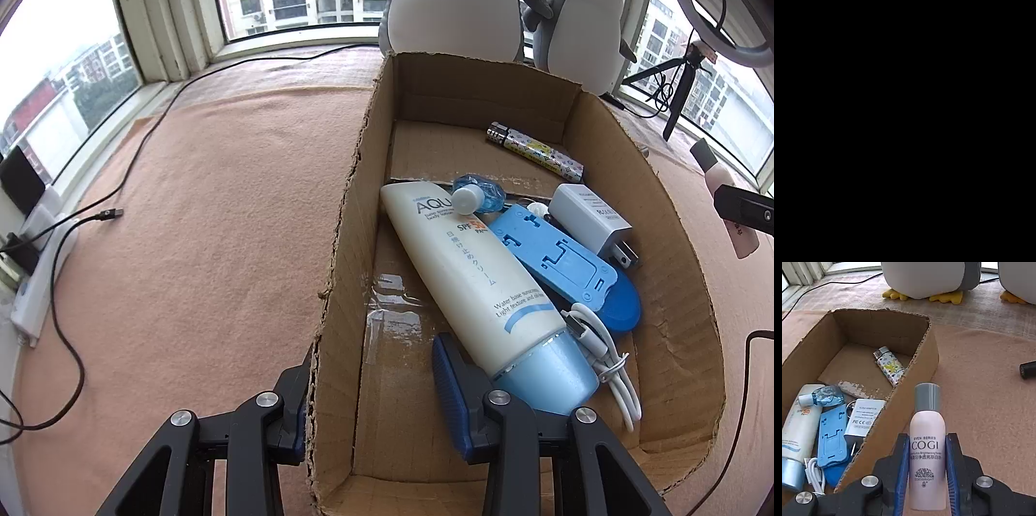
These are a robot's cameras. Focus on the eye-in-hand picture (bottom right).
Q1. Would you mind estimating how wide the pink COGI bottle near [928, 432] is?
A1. About 1.8 cm, judging by the image.

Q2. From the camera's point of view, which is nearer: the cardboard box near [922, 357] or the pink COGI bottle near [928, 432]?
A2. That's the pink COGI bottle.

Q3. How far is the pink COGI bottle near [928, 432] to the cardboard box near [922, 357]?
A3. ~10.5 cm

